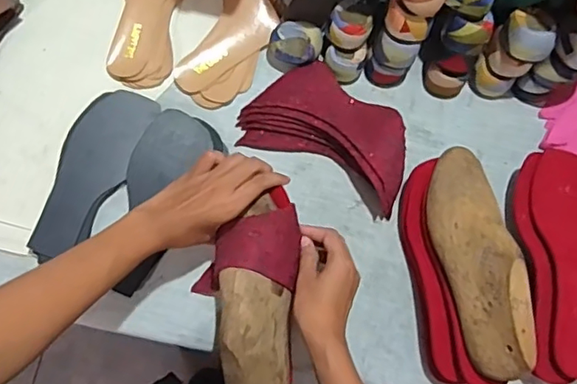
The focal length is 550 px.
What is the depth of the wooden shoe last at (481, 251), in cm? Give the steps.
Edges: (445, 151), (521, 379)
Physical size: about 24.7 cm
Size in pixels = sqrt((521 - 445)^2 + (379 - 151)^2) = 240 px
Depth = focal length * physical size / size in pixels = 550 * 24.7 / 240 = 56.6 cm
